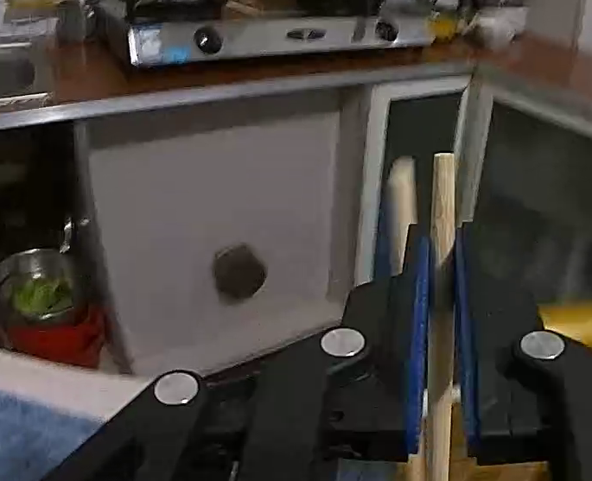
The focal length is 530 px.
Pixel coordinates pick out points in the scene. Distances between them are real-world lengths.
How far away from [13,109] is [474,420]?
2.726 ft

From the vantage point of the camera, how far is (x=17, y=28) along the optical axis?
1108 millimetres

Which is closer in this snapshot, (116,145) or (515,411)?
(515,411)

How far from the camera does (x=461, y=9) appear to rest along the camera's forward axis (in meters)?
1.545

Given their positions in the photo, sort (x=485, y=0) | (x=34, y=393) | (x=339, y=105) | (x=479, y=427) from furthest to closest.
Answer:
(x=485, y=0) → (x=339, y=105) → (x=34, y=393) → (x=479, y=427)

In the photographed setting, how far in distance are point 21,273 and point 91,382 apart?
0.844 metres

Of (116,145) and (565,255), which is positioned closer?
(116,145)

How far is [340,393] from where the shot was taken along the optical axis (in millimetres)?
81

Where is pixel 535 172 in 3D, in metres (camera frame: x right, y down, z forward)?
(0.556, -0.149, 1.152)

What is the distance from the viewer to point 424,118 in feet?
3.877

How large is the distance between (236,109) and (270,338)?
1.983 ft

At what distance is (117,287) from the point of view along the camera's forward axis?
3.316 feet

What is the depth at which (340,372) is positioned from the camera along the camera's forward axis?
0.081 m

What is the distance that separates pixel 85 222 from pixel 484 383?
926 millimetres

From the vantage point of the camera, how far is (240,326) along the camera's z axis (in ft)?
4.197

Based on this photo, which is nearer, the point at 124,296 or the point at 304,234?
the point at 124,296

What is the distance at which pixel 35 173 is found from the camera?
0.897m

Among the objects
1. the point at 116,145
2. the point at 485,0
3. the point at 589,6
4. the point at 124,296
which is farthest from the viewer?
the point at 485,0

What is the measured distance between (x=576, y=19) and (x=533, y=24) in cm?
17.8

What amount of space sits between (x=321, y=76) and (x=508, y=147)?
1.699ft

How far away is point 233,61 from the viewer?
980 mm

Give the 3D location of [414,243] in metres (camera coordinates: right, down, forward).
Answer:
(0.025, 0.001, 0.113)

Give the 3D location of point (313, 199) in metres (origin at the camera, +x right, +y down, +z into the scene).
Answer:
(0.040, -0.093, 1.220)
